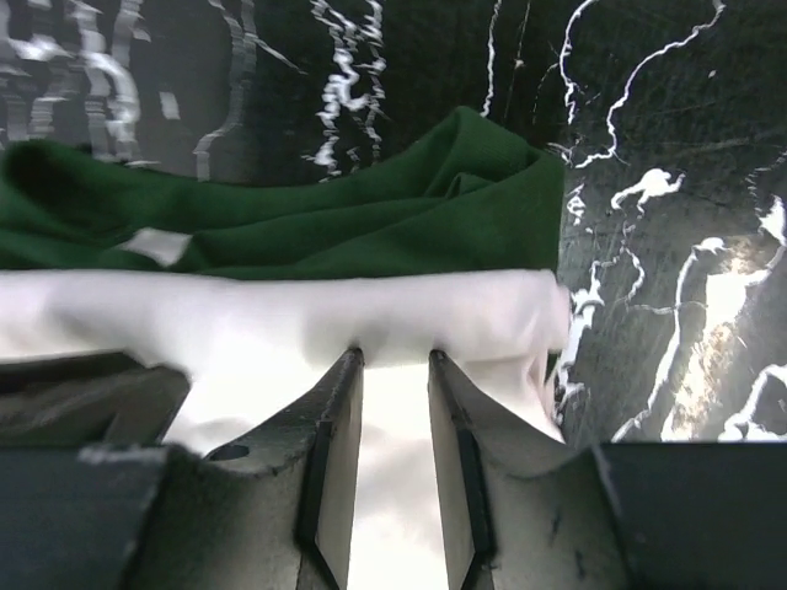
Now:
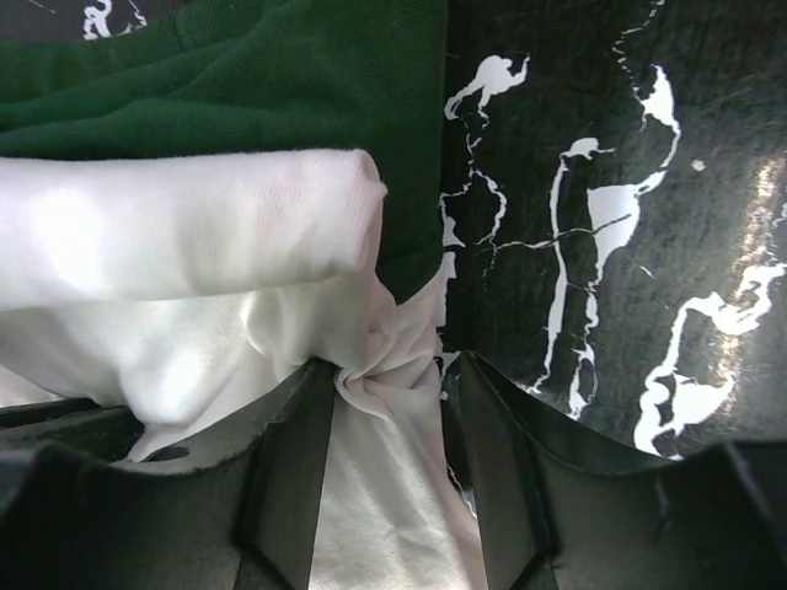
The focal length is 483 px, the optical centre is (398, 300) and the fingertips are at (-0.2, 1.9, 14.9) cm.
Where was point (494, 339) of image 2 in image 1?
[612, 378]
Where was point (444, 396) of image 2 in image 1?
[559, 419]
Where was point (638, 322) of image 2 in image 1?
[727, 378]
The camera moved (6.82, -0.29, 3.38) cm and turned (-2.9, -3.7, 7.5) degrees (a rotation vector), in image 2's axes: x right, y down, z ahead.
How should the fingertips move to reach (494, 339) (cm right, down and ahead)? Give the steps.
Match in image 1: (612, 378)
Lens distortion: small
Without the rotation = (612, 378) rotated by (2.9, 3.7, -7.5) degrees = (656, 324)
Shift in x = 656 - 494 = 162 px
Pixels from centre = 656 - 398 = 258 px
Depth = (focal length * move right - pixels from centre * move ahead) / shift = (483 * 6.82 - 258 * 3.38) / 162 = (3294.06 - 872.04) / 162 = 2422.02 / 162 = 15.0 cm
Right of the camera = (x - centre x) * depth / focal length = (494 - 398) * 15.0 / 483 = 3.0 cm
Down from the camera = (y - centre y) * depth / focal length = (339 - 300) * 15.0 / 483 = 1.2 cm
Offset = (right, down, depth) - fingertips = (3.0, 1.2, 15.0) - (-0.2, 1.9, 14.9) = (3.2, -0.7, 0.1) cm
Between the fingers? maybe
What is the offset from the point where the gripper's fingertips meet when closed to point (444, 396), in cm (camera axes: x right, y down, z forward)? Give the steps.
Match in image 1: (559, 419)
Lens distortion: small
Without the rotation = (559, 419) rotated by (2.9, 3.7, -7.5) degrees = (605, 372)
Shift in x = 605 - 444 = 161 px
Pixels from centre = 605 - 398 = 207 px
Depth = (focal length * move right - pixels from centre * move ahead) / shift = (483 * 6.82 - 207 * 3.38) / 161 = (3294.06 - 699.66) / 161 = 2594.4 / 161 = 16.1 cm
Right of the camera = (x - centre x) * depth / focal length = (444 - 398) * 16.1 / 483 = 1.5 cm
Down from the camera = (y - centre y) * depth / focal length = (396 - 300) * 16.1 / 483 = 3.2 cm
Offset = (right, down, depth) - fingertips = (1.5, 3.2, 16.1) - (-0.2, 1.9, 14.9) = (1.7, 1.3, 1.2) cm
Between the fingers? maybe
